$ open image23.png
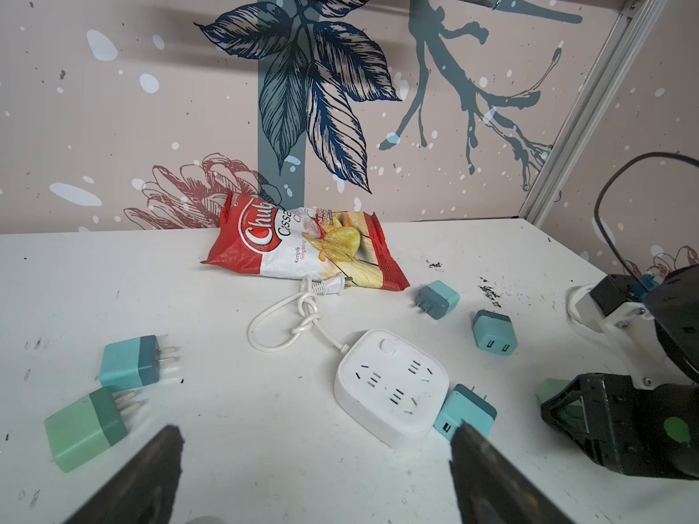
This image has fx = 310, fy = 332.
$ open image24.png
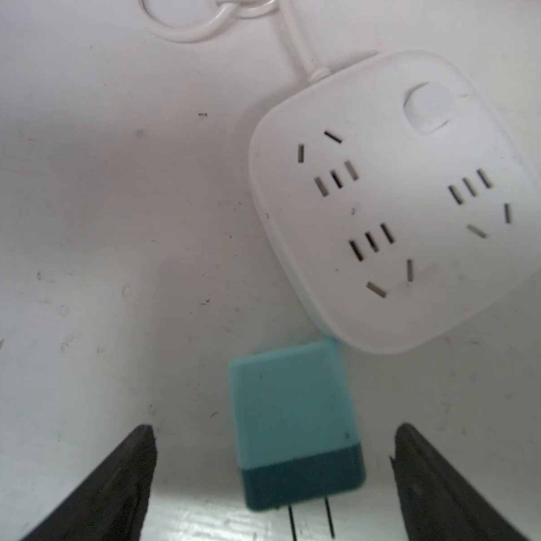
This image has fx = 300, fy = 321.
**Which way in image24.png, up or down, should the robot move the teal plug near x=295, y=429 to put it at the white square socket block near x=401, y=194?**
up

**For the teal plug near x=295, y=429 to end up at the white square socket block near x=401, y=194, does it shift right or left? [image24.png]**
right

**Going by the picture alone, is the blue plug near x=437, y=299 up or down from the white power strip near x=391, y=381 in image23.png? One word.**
up

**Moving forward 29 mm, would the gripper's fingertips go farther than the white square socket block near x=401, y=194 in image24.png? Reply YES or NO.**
NO

